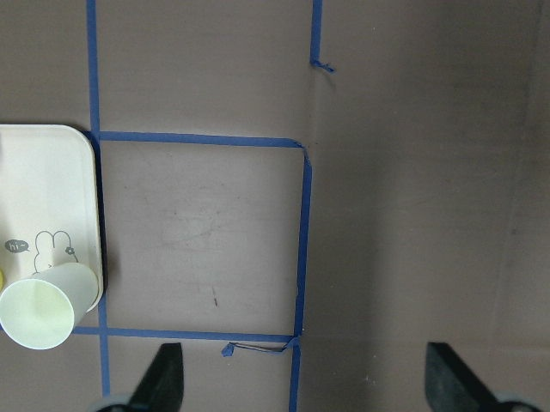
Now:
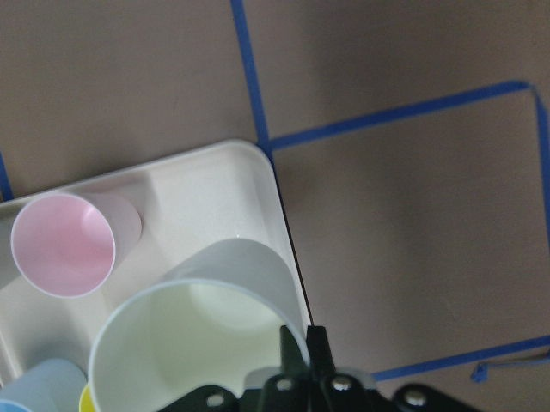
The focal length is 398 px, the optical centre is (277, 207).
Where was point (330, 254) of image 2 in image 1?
[130, 231]
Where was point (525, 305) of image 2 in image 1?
[270, 307]
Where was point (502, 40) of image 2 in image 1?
[289, 105]
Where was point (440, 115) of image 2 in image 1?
[233, 148]
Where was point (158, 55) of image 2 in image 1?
[26, 42]
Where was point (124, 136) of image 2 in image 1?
out of view
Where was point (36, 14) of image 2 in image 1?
out of view
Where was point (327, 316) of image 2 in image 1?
[119, 277]
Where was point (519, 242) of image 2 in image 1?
[274, 259]
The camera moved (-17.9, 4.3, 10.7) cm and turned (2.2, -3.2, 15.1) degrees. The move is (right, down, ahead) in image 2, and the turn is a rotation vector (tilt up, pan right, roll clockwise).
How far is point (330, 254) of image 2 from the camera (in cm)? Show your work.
In image 1: (130, 231)
Lens distortion: small
Without the rotation = (130, 231) rotated by (-2.2, 3.2, -15.1) degrees = (167, 280)
Disparity in x = 167 - 330 = -163 px
Pixels from centre = 167 - 277 = -110 px
Depth = (focal length · move right - pixels from centre · move ahead) / disparity = (398 · (-17.9) - (-110) · 10.7) / (-163) = (-7124.2 - (-1177)) / (-163) = -5947.2 / (-163) = 36.5 cm
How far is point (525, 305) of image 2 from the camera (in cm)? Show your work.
In image 1: (270, 307)
Lens distortion: small
Without the rotation = (270, 307) rotated by (-2.2, 3.2, -15.1) degrees = (321, 319)
Disparity in x = 321 - 525 = -204 px
Pixels from centre = 321 - 277 = 44 px
Depth = (focal length · move right - pixels from centre · move ahead) / disparity = (398 · (-17.9) - 44 · 10.7) / (-204) = (-7124.2 - 470.8) / (-204) = -7595 / (-204) = 37.2 cm
